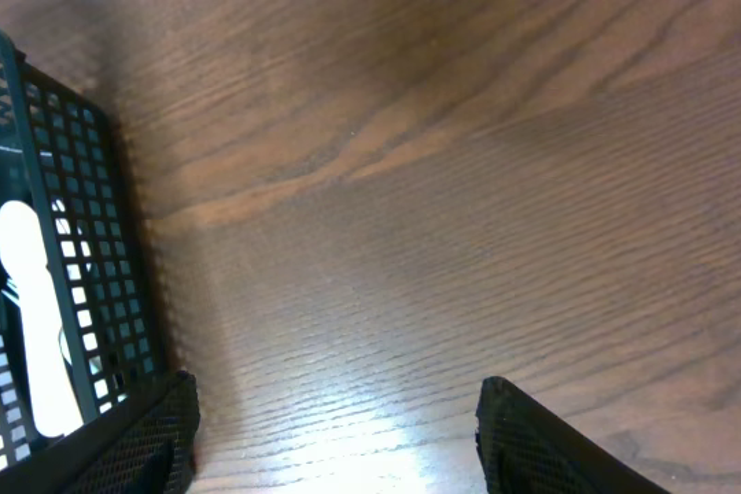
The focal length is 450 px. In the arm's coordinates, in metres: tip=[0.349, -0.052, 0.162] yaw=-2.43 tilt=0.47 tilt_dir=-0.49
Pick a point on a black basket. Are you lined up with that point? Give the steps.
Black basket: at (4, 137)
Where the gripper would land: (390, 306)
Gap right in the image ≈ -0.263 m
Gap up in the image ≈ 0.110 m
Image right, in the arm's axes = (cos(yaw), sin(yaw)) = (cos(-2.43), sin(-2.43)) = (-0.757, -0.653)
Image up, in the arm's axes = (-sin(yaw), cos(yaw)) = (0.653, -0.757)
Move = gap right × image right + gap up × image up = -0.263 × (-0.757, -0.653) + 0.110 × (0.653, -0.757) = (0.271, 0.088) m
New position = tip + move = (0.349, -0.052) + (0.271, 0.088) = (0.620, 0.036) m
Length of the move = √(0.271² + 0.088²) = 0.285 m
Lined up (within 0.02 m)? 0.285 ≥ 0.02, so no
